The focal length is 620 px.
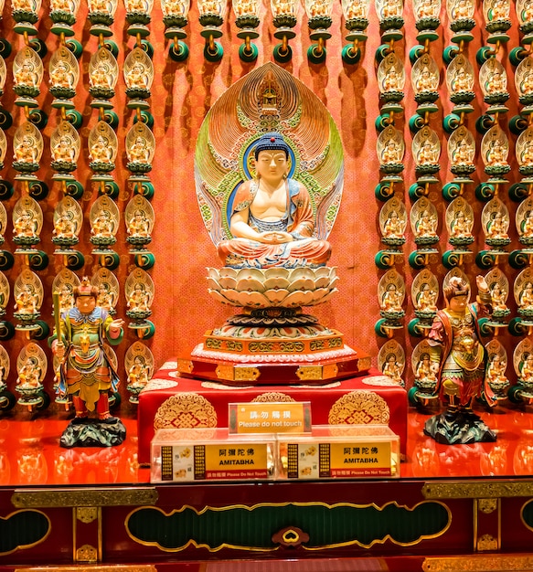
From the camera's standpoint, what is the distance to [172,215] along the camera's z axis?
12.0 feet

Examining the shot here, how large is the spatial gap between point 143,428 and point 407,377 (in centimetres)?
172

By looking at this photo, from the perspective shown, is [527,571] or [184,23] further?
[184,23]

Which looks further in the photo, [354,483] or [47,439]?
[47,439]

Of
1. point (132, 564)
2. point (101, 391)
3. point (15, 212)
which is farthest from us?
point (15, 212)

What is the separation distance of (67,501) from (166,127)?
7.15 feet

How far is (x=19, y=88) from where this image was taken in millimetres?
3346

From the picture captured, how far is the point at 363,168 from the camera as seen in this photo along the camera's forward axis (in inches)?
146

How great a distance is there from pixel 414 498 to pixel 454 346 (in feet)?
2.47

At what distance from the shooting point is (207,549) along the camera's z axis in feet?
7.86

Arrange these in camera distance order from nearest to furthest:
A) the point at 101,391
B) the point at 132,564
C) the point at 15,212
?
the point at 132,564 < the point at 101,391 < the point at 15,212

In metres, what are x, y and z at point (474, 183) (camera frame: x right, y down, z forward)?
(1.23, -0.61, 3.70)

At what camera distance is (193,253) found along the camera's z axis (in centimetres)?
368

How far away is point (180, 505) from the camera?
2.40 meters

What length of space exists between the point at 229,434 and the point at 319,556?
578mm

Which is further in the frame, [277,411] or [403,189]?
[403,189]

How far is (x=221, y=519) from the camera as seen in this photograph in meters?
2.42

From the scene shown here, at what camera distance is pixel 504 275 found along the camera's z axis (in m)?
3.60

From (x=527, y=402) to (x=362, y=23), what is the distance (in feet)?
7.69

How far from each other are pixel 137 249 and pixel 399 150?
159cm

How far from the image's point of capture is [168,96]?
3.65 m

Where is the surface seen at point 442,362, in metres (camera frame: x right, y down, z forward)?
(0.81, 0.35, 2.89)

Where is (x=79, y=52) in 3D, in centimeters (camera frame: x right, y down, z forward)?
(-105, -131, 351)
